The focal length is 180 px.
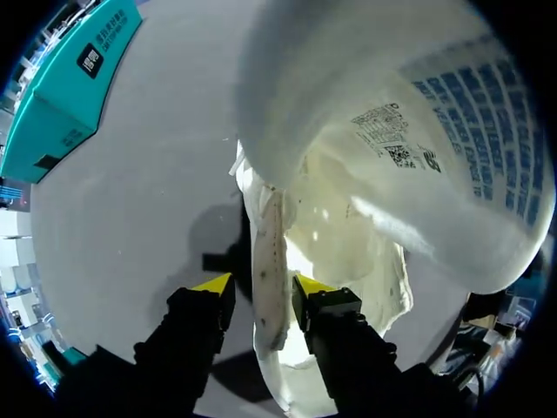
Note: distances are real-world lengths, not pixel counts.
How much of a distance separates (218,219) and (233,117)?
10.4cm

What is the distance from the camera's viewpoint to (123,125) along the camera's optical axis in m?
0.16

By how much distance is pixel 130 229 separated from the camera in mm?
157

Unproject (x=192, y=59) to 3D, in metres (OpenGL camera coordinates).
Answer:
(-0.106, 0.201, -0.172)

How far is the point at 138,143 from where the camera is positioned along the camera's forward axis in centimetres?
16.3

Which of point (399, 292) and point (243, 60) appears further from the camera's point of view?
point (243, 60)

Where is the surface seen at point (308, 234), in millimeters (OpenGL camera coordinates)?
(31, -22, -149)

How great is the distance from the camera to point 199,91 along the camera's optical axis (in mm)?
170

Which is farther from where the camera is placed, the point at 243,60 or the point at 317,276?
the point at 243,60

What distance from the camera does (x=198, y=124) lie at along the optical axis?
0.550ft

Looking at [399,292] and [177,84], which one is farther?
[177,84]

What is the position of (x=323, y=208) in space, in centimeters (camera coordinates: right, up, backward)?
(4.3, -0.1, -14.7)

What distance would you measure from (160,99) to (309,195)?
207mm

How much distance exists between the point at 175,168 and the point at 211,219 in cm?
6.4

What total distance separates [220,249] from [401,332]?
0.27 m

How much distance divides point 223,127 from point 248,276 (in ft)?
0.48

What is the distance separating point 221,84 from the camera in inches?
6.76

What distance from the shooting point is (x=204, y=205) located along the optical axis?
16.3cm

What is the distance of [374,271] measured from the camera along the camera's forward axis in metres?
0.15

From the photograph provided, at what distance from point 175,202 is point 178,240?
3.7cm

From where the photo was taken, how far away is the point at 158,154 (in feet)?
0.54
